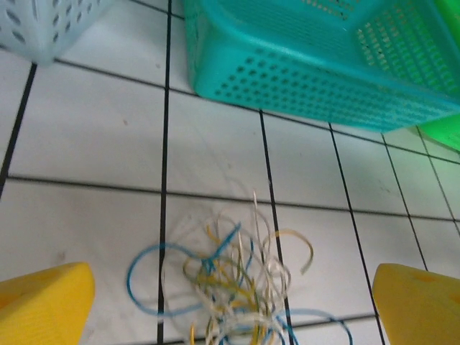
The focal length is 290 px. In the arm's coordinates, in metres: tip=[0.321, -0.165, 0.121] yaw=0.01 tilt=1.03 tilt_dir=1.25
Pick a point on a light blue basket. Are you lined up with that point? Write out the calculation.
Light blue basket: pixel (37, 28)
Going straight down, the gripper lands at: (150, 298)
Offset right in the image: about -0.100 m
Offset up in the image: about 0.151 m
Image right, in the arm's axes = (cos(yaw), sin(yaw)) = (cos(0.01), sin(0.01)) = (1.000, 0.010)
Image up, in the arm's axes = (-sin(yaw), cos(yaw)) = (-0.010, 1.000)
Move = offset right * image right + offset up * image up = -0.100 * (1.000, 0.010) + 0.151 * (-0.010, 1.000) = (-0.102, 0.150) m
Goal = tip + move = (0.321, -0.165) + (-0.102, 0.150) = (0.219, -0.015) m
Length of the move = sqrt((-0.102)^2 + 0.150^2) = 0.181 m
Lined up (within 0.02 m)? 0.181 >= 0.02, so no
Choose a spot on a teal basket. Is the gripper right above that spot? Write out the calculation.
Teal basket: pixel (261, 42)
Going straight down, the gripper lands at: (150, 298)
Offset right in the image: about 0.023 m
Offset up in the image: about 0.135 m
Image right, in the arm's axes = (cos(yaw), sin(yaw)) = (cos(0.01), sin(0.01)) = (1.000, 0.010)
Image up, in the arm's axes = (-sin(yaw), cos(yaw)) = (-0.010, 1.000)
Move = offset right * image right + offset up * image up = 0.023 * (1.000, 0.010) + 0.135 * (-0.010, 1.000) = (0.022, 0.135) m
Goal = tip + move = (0.321, -0.165) + (0.022, 0.135) = (0.343, -0.030) m
Length of the move = sqrt(0.022^2 + 0.135^2) = 0.137 m
Lined up (within 0.02 m)? 0.137 >= 0.02, so no
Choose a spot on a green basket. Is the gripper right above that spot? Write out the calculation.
Green basket: pixel (444, 131)
Going straight down, the gripper lands at: (150, 298)
Offset right in the image: about 0.366 m
Offset up in the image: about 0.220 m
Image right, in the arm's axes = (cos(yaw), sin(yaw)) = (cos(0.01), sin(0.01)) = (1.000, 0.010)
Image up, in the arm's axes = (-sin(yaw), cos(yaw)) = (-0.010, 1.000)
Move = offset right * image right + offset up * image up = 0.366 * (1.000, 0.010) + 0.220 * (-0.010, 1.000) = (0.364, 0.224) m
Goal = tip + move = (0.321, -0.165) + (0.364, 0.224) = (0.685, 0.059) m
Length of the move = sqrt(0.364^2 + 0.224^2) = 0.427 m
Lined up (within 0.02 m)? 0.427 >= 0.02, so no
